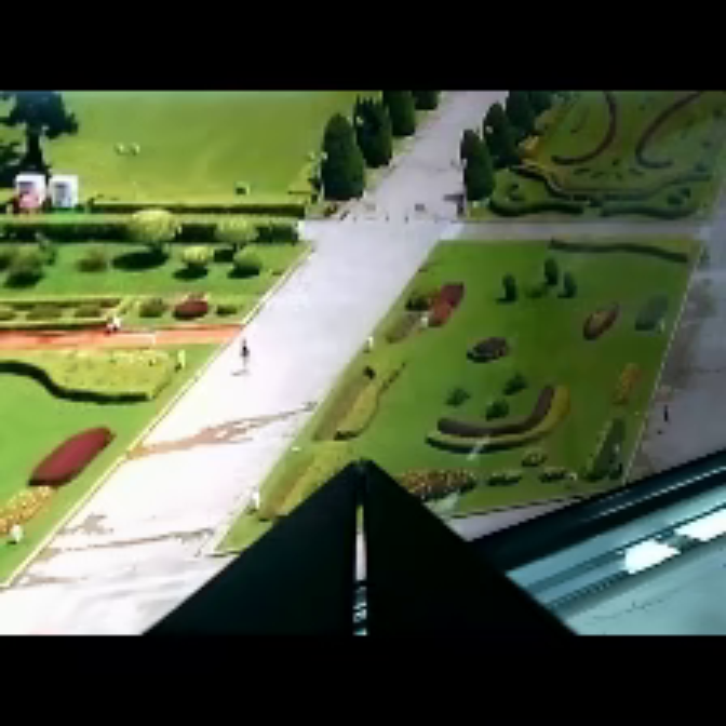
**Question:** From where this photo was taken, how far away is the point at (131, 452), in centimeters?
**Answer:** ~39.2 cm

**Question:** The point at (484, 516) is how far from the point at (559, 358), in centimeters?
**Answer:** ~11.7 cm

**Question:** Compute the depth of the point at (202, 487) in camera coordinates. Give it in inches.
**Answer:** ~16.1 in

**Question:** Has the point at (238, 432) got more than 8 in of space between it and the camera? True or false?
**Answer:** true

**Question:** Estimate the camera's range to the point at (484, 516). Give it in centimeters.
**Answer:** ~49.5 cm

